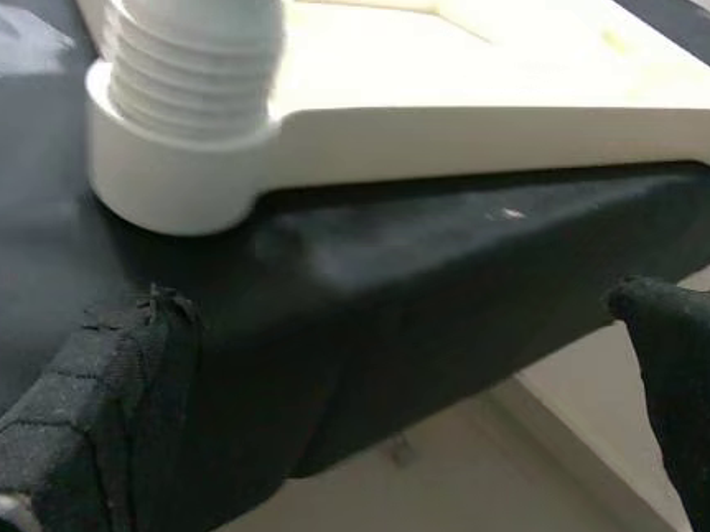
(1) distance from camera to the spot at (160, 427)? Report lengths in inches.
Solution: about 3.4 inches
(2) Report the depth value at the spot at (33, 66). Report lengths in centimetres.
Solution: about 23.1 centimetres
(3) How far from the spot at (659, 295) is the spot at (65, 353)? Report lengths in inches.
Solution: about 3.2 inches
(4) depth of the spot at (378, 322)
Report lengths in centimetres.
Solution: about 23.0 centimetres
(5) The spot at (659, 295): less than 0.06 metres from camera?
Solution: no
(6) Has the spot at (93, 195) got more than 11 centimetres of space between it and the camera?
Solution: yes
